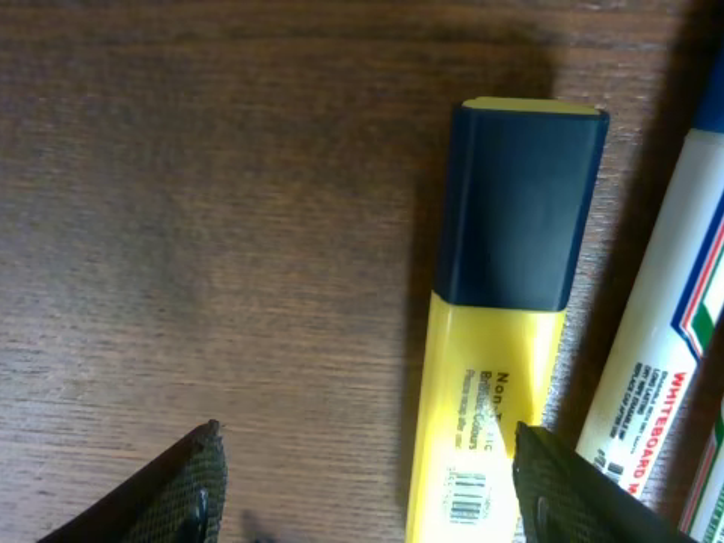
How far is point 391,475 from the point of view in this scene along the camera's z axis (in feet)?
0.416

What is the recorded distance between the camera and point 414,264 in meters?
0.103

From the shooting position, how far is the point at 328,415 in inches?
4.76

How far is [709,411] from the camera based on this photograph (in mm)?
111

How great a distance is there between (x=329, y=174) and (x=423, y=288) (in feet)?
0.102

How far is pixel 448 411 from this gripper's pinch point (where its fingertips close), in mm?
17

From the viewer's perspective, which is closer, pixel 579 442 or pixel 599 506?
pixel 599 506

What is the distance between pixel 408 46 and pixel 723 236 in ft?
0.208

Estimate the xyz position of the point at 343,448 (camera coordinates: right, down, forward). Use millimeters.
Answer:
(-5, 45, 124)

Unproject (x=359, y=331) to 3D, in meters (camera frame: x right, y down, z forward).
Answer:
(0.000, 0.013, 0.111)

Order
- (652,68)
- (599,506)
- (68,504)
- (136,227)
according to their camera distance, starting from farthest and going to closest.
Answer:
(68,504), (136,227), (652,68), (599,506)

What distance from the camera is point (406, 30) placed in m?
0.086

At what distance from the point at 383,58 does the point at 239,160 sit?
3.4 cm

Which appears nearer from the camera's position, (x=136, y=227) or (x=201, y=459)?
(x=201, y=459)

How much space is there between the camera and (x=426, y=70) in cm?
8.8

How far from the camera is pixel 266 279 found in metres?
0.108

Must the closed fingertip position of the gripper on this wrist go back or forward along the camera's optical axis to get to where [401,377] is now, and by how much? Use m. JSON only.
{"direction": "forward", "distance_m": 0.020}

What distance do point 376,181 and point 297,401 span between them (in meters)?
0.058

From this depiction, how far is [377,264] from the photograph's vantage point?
0.104 m

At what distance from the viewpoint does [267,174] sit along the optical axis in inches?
3.88

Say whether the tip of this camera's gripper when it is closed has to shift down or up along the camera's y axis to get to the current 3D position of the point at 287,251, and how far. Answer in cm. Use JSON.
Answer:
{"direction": "up", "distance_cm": 3.9}

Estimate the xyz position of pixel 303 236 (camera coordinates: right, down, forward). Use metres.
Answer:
(-0.012, -0.007, 0.103)

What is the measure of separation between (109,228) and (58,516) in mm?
94

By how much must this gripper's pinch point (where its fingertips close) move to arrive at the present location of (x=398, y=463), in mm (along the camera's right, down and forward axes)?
(8, 15, 30)

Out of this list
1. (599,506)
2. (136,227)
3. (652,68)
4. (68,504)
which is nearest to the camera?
(599,506)

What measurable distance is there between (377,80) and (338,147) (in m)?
0.014

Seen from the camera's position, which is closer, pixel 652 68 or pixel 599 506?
pixel 599 506
